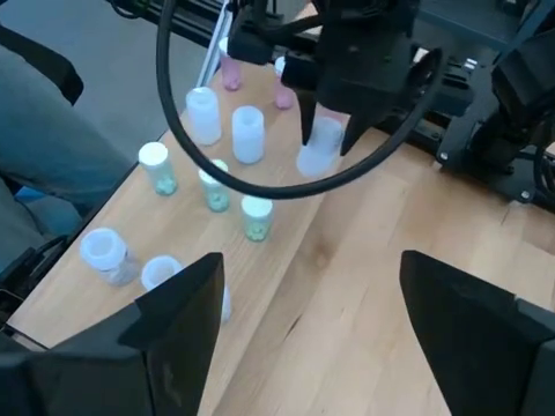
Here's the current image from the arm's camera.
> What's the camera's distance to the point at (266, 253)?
14.8 inches.
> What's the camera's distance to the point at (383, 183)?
18.7 inches.
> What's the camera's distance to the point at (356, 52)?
8.7 inches.
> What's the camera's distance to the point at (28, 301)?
13.6 inches.
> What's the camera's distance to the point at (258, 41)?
10.3 inches.
